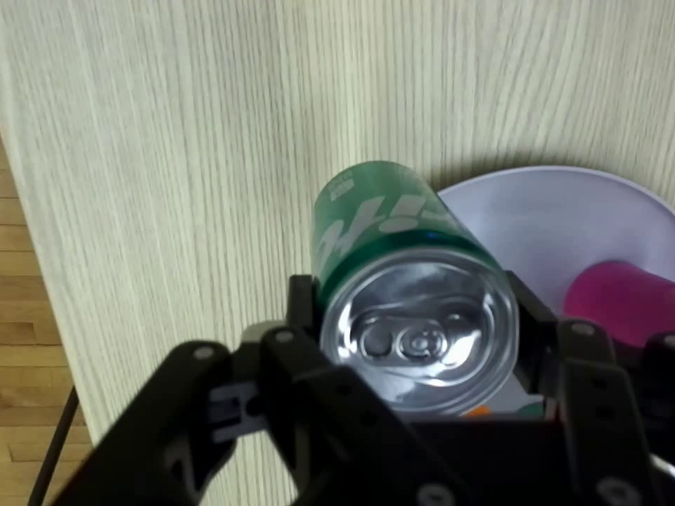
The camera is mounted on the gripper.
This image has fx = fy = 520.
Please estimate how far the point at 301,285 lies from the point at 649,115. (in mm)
Around 263 mm, point to point.
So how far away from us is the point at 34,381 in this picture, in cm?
About 125 cm from the camera.
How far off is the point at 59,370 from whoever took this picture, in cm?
It's about 124 cm away.
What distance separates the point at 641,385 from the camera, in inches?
Estimated at 5 in.
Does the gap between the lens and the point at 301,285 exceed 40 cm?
No
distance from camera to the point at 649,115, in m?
0.31 m or so.
